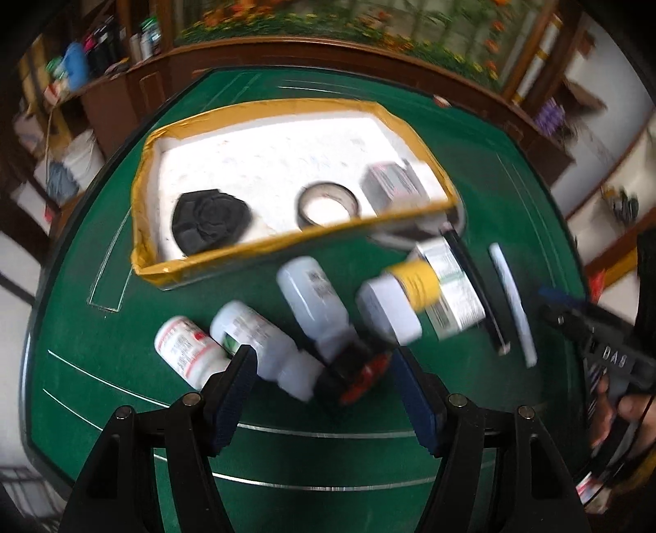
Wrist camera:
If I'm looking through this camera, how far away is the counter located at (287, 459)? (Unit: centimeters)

Looks like 14.5 centimeters.

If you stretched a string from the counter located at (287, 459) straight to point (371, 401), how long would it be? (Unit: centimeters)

approx 7.7 centimeters

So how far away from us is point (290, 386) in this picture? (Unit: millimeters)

It's about 147 millimeters away.

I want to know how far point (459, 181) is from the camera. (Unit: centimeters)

I'd estimate 30.8 centimeters.

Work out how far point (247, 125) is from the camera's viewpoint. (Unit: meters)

It's roughly 0.245 meters from the lens.

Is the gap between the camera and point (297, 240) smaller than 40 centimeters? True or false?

True

